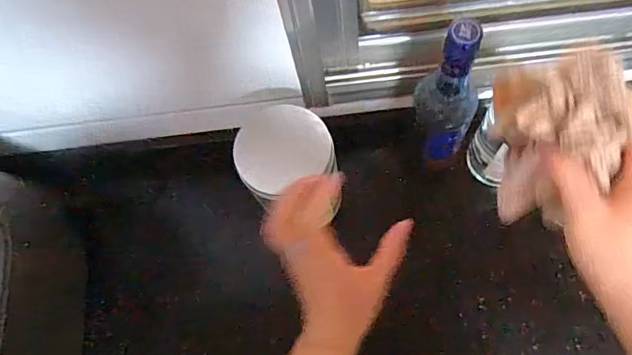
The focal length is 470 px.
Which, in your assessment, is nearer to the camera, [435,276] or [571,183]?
[571,183]

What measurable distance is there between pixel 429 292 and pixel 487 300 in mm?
72

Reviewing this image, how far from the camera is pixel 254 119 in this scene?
0.61 metres

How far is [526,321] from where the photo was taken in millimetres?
532

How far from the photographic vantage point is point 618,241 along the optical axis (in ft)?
0.84

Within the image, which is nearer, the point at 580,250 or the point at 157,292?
the point at 580,250

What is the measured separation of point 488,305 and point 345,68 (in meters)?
0.34

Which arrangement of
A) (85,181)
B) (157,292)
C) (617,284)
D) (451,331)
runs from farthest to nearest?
1. (157,292)
2. (85,181)
3. (451,331)
4. (617,284)

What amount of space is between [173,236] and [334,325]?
15.93 inches

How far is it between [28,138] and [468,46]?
1.633ft

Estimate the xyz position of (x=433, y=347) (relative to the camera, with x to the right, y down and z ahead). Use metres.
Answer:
(0.150, 0.216, 0.576)

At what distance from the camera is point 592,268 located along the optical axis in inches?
10.40

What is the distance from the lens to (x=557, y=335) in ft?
1.70

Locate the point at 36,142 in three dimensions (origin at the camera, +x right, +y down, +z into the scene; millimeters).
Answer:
(-322, -40, 582)

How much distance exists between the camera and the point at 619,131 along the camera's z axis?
257 mm

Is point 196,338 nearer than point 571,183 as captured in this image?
No

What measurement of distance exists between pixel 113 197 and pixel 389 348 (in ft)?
1.39

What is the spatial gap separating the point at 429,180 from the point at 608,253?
34.5 cm

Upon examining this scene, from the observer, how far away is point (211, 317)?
0.75 m

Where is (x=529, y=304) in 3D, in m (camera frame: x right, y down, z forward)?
(0.257, 0.153, 0.533)

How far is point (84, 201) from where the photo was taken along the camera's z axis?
641 millimetres

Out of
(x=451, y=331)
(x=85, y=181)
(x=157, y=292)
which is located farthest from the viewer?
(x=157, y=292)

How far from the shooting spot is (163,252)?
719mm
